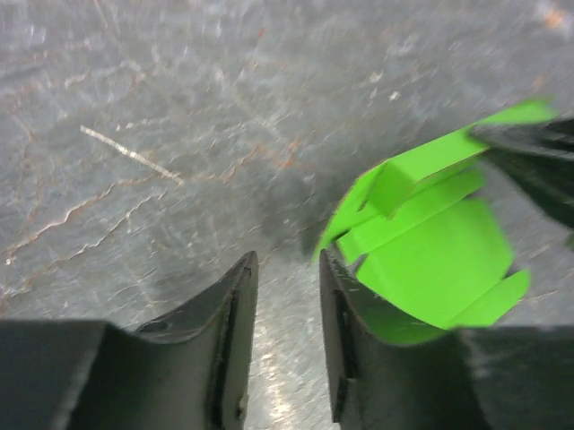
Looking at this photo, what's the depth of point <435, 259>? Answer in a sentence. The estimated depth of point <435, 259> from the camera is 290 mm.
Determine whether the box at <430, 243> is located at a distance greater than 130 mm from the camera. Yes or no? yes
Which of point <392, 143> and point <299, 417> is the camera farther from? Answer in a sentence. Between point <392, 143> and point <299, 417>, the greater distance from the camera belongs to point <392, 143>.
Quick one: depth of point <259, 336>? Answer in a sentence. Point <259, 336> is at a depth of 225 mm.
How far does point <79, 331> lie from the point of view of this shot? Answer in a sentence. Point <79, 331> sits 34 mm from the camera.
